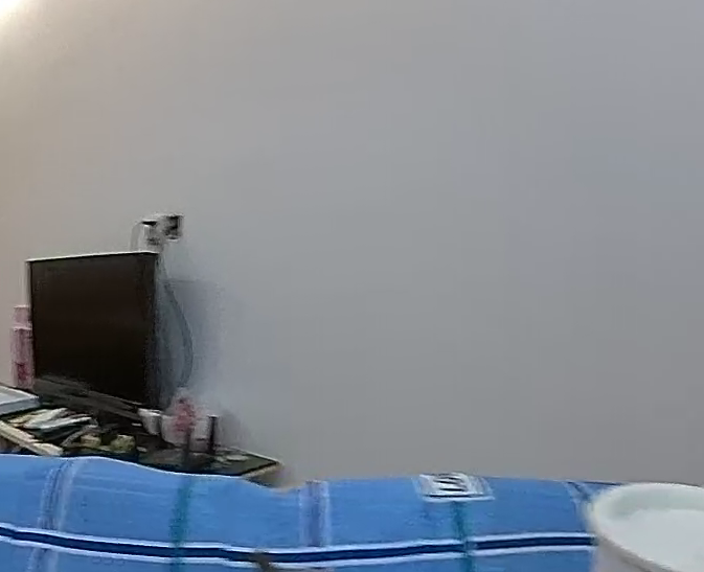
(1) What distance is the surface at (x=507, y=452) from the camera at?
A: 1.25 metres B: 0.34 metres C: 0.66 metres D: 0.18 metres
Solution: A
(2) What distance is the surface at (x=446, y=314) from the camera at?
A: 0.39 metres B: 0.21 metres C: 1.35 metres D: 0.73 metres
Solution: C
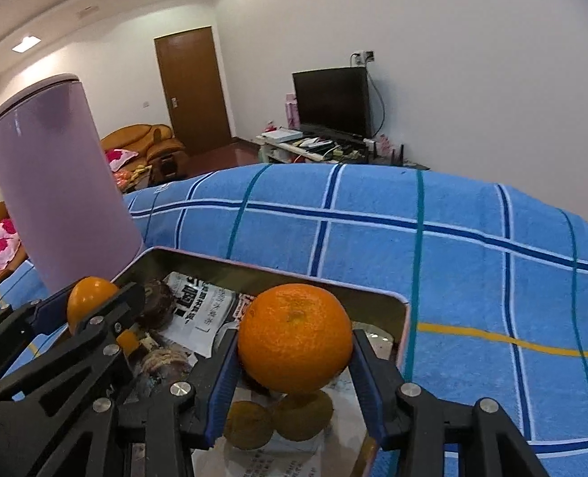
(3) What distance is the surface at (x=318, y=106) from the camera at?
A: 5.34 metres B: 1.80 metres C: 3.10 metres
Solution: B
(4) What distance is the surface at (x=272, y=224) from the camera at?
A: 0.24 metres B: 0.16 metres C: 0.11 metres D: 0.07 metres
Solution: A
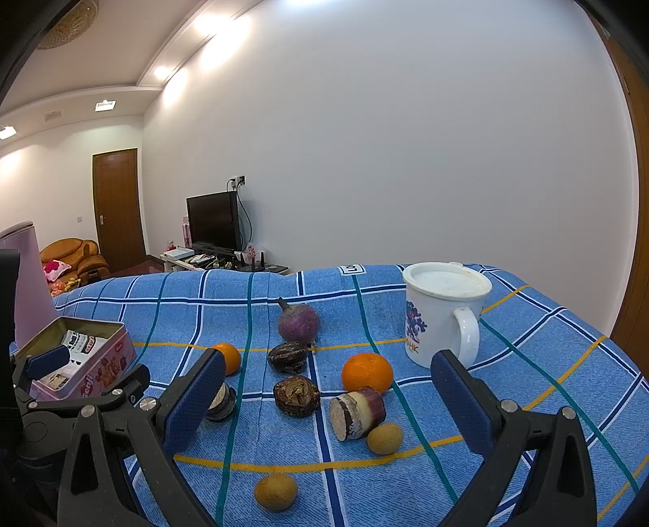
(5) What distance is the surface at (x=493, y=145) from the camera at?
A: 0.54 metres B: 0.37 metres C: 0.79 metres D: 0.25 metres
Solution: C
(6) What distance is the surface at (x=289, y=195) from the camera at?
A: 3.17 metres B: 1.51 metres
Solution: B
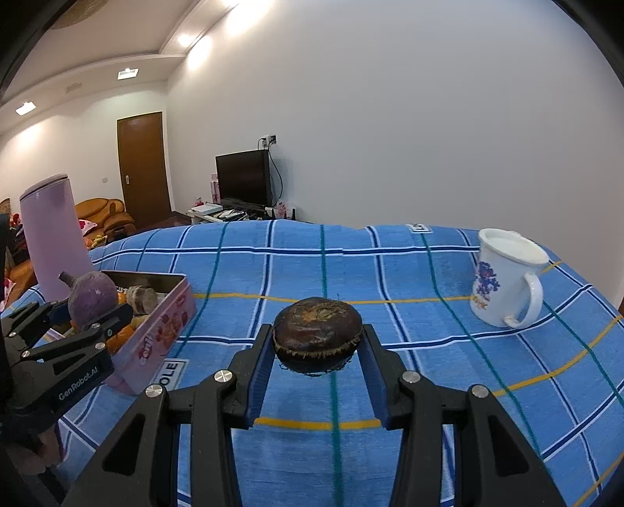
(7) What distance is the surface at (x=206, y=143) from the camera at?
A: 3.43 metres B: 5.04 metres C: 2.33 metres
Solution: C
(8) What distance is the surface at (x=394, y=124) from the camera at?
A: 2.23 metres B: 1.05 metres C: 4.76 metres
Solution: B
